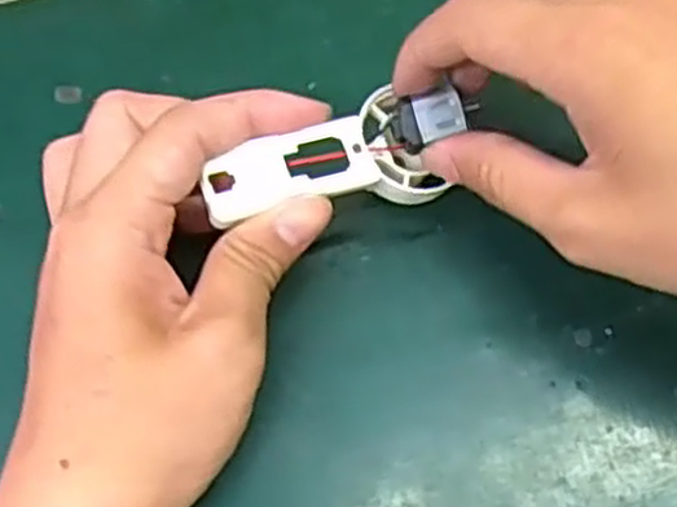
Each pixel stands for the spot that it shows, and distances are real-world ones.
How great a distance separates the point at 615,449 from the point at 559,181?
10.3 centimetres

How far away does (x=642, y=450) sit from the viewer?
0.32 metres

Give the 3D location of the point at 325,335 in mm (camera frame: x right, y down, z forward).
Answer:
(-5, 29, 336)

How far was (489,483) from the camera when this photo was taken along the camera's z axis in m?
0.32

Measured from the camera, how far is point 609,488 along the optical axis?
0.31 m

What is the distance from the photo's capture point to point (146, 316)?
260mm

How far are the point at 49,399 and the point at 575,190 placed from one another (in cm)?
15.5

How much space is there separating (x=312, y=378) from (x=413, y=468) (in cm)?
4.6

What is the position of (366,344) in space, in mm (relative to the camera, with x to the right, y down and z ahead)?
(10, 32, 335)

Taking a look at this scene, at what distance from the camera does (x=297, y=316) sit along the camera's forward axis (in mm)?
338

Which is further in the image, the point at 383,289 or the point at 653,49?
the point at 383,289

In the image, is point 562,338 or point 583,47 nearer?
point 583,47

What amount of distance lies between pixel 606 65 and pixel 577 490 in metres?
0.15

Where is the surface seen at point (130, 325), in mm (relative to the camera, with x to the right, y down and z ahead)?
(-56, 19, 257)

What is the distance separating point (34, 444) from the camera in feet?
0.85

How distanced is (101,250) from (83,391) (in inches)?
1.49

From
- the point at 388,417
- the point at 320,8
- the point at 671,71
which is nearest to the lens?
the point at 671,71

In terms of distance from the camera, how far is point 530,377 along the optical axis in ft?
1.08

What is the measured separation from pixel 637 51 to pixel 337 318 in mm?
146

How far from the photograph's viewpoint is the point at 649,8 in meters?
0.24

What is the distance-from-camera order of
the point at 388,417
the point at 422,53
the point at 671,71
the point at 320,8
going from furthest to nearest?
1. the point at 320,8
2. the point at 388,417
3. the point at 422,53
4. the point at 671,71

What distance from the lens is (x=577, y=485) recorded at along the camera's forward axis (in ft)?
1.03

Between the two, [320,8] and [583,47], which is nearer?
[583,47]
